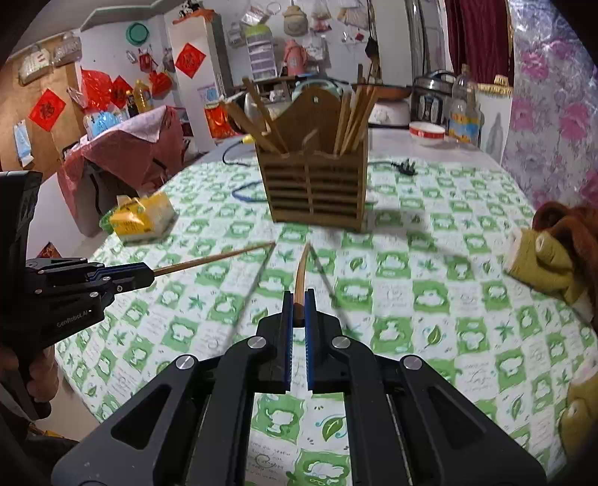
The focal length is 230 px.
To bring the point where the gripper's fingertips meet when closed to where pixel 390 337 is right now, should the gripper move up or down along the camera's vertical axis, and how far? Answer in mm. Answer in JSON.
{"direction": "down", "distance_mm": 59}

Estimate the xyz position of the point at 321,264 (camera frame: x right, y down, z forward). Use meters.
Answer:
(0.027, 0.031, 0.286)

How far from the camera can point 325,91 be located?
0.866 ft

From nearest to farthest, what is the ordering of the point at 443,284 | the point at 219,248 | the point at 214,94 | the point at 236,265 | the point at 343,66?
1. the point at 443,284
2. the point at 236,265
3. the point at 219,248
4. the point at 343,66
5. the point at 214,94

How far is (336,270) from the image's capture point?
0.274 meters

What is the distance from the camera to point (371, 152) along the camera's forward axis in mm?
569

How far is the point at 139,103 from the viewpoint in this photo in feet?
4.054

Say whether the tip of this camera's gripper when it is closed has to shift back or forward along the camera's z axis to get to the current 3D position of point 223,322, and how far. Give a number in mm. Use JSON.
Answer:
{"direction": "forward", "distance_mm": 108}

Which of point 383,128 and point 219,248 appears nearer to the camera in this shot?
point 219,248

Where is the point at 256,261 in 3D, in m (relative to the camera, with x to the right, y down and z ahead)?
(-0.057, 0.029, 0.305)

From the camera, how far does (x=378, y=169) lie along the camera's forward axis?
46.8 centimetres

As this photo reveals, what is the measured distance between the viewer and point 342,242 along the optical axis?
0.310m

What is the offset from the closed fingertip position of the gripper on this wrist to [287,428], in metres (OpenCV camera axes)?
(-0.011, 0.122, 0.015)

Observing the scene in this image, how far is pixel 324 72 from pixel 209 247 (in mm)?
2321

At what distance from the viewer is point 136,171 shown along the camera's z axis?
1.309 meters

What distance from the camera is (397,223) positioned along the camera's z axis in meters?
0.322

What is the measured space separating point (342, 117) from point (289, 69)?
79.26 inches

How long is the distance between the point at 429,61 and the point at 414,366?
8.324ft

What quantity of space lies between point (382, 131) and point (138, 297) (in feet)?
2.781

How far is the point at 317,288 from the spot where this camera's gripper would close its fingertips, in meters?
0.131

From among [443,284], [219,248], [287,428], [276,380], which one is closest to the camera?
[276,380]

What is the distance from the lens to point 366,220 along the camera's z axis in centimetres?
33.8

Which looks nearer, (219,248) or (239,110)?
(239,110)

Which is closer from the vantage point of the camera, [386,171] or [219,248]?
[219,248]

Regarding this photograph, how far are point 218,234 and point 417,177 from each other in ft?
1.317

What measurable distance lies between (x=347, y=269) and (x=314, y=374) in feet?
0.705

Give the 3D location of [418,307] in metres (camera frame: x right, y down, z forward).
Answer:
(0.126, 0.073, 0.215)
